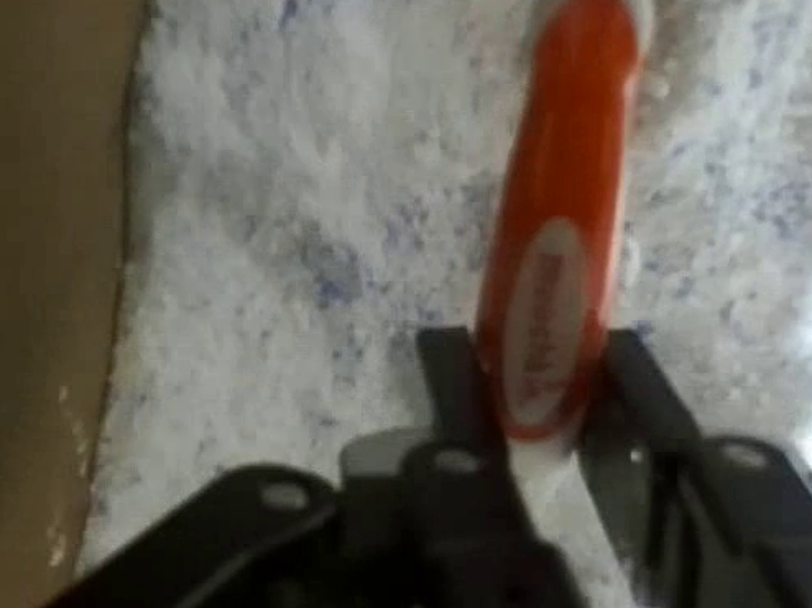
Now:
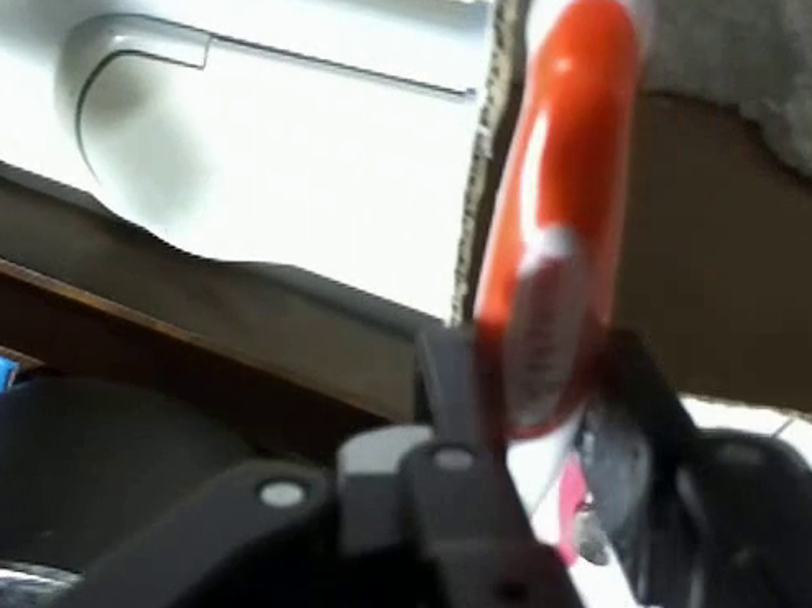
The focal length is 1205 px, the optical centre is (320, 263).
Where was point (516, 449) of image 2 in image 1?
moved
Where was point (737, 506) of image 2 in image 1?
on the gripper
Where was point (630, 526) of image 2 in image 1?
on the gripper
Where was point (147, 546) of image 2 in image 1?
on the gripper
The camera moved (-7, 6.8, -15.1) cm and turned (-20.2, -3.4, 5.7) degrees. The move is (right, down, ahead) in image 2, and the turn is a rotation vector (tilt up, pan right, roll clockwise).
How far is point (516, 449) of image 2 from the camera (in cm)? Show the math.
In image 1: it moved, so can't triangulate
Estimated depth ~ 15.5 cm
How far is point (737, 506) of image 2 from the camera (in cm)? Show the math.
In image 1: it moves with the camera, so can't triangulate
Estimated depth ~ 11.8 cm
